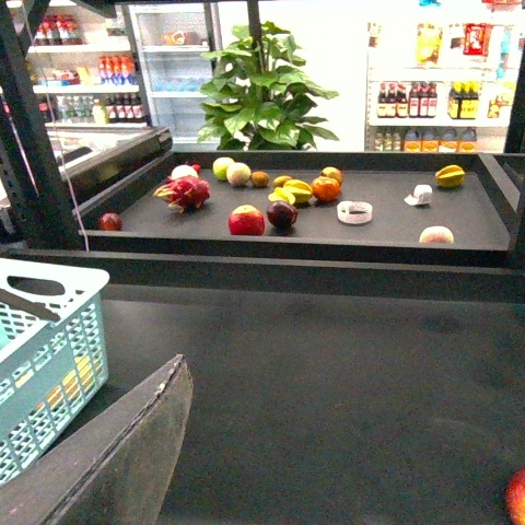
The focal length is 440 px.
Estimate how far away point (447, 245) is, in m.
0.947
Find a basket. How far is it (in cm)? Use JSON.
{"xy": [39, 369], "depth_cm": 52.6}
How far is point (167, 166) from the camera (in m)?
1.572
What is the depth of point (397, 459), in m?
0.573
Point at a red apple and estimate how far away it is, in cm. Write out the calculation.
Position in the image: (246, 221)
Edges: (229, 219), (264, 219)
Size in pixels = 264 - 229 = 35 px
Physical size ≈ 8.6 cm
Distance = focal length * physical size / size in pixels = 440 * 8.6 / 35 = 108.1 cm
